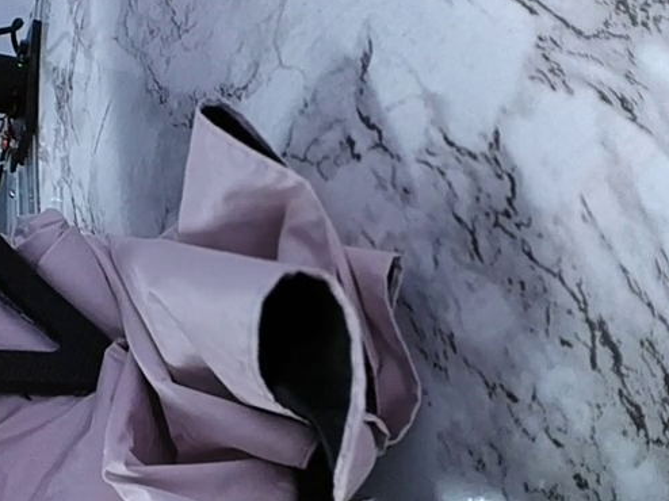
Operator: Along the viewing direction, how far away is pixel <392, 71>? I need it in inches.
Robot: ~3.8 in
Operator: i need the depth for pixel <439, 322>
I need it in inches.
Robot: ~3.4 in
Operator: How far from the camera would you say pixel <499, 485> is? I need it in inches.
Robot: ~2.9 in
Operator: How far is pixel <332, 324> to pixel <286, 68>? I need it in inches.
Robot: ~3.2 in
